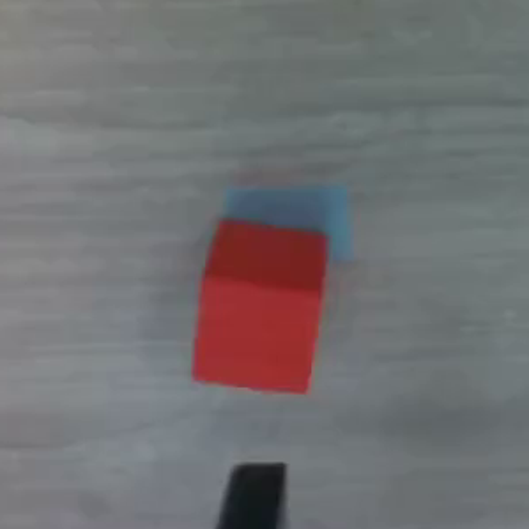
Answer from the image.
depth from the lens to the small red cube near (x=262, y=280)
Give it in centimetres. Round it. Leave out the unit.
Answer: 22
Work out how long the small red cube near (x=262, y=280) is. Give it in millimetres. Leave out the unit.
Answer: 34
